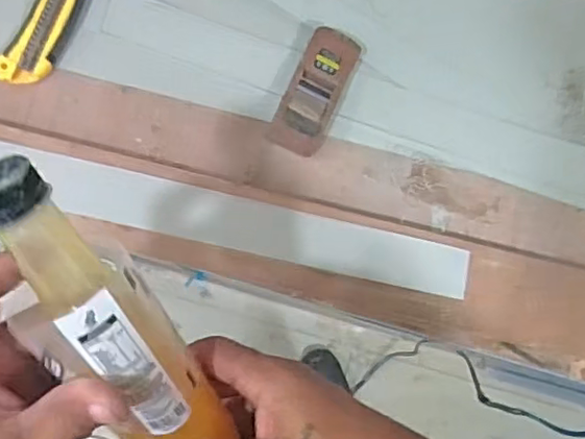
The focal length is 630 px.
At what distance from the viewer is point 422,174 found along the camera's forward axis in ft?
1.952

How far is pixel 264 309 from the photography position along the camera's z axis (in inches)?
54.34

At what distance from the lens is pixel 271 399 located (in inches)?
13.02

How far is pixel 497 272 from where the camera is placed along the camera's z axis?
57.9 cm

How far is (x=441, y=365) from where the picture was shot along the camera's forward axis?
1.382m

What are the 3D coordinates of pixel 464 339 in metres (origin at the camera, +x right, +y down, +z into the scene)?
(0.156, 0.109, 0.582)

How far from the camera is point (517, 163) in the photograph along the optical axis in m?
0.637

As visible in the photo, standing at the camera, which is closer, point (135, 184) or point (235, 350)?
point (235, 350)

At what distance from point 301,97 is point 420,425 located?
1.066 m

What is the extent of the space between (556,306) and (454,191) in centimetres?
14.2

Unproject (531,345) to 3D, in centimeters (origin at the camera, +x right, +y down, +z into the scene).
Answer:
(22.0, 11.6, 59.1)

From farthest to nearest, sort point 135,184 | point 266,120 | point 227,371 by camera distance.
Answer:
point 266,120 → point 135,184 → point 227,371

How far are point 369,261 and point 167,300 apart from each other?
87.6 cm

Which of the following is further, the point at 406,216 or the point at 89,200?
the point at 406,216

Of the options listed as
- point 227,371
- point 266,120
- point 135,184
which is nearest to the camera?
point 227,371

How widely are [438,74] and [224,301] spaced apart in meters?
0.866

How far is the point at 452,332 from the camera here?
1.899 feet

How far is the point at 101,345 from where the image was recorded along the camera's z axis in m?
0.272

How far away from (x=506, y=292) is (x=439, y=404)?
88.9 cm

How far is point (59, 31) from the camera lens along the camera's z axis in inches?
21.07

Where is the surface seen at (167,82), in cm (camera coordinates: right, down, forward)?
(-11.3, -12.3, 56.7)

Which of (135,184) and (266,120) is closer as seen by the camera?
(135,184)

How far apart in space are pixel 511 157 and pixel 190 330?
913 millimetres
